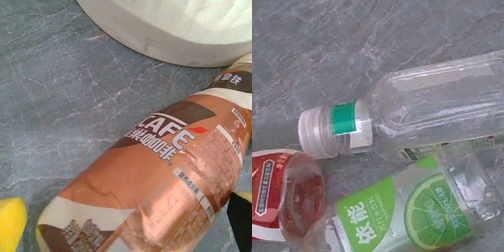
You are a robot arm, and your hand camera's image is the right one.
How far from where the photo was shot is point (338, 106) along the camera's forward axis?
0.942 ft

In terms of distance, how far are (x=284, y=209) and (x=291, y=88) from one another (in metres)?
0.143

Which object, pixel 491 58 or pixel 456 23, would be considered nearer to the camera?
pixel 491 58

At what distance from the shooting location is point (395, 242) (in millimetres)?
232

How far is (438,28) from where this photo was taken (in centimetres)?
34.1

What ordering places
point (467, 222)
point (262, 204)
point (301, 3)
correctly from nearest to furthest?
1. point (467, 222)
2. point (262, 204)
3. point (301, 3)

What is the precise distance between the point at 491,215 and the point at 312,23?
0.838 ft

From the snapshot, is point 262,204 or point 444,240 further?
point 262,204

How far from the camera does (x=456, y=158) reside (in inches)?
9.58

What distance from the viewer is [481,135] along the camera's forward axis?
0.821ft

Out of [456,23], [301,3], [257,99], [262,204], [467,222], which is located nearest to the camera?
[467,222]

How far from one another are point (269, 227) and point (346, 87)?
0.146 m

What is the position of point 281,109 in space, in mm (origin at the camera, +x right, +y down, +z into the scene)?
(-89, -15, 356)

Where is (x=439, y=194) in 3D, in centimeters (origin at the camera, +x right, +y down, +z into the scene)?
(3.7, 4.2, 23.2)

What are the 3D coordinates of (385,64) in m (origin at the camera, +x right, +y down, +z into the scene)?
(0.006, -0.054, 0.343)

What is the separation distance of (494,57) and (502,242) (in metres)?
0.127

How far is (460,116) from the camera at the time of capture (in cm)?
24.7

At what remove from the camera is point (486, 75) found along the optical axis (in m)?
0.250

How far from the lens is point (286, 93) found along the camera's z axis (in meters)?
0.361

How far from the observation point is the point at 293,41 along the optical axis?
38.1cm

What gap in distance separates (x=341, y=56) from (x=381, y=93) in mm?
105

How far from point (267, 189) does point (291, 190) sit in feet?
0.054

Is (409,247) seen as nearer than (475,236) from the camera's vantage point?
Yes
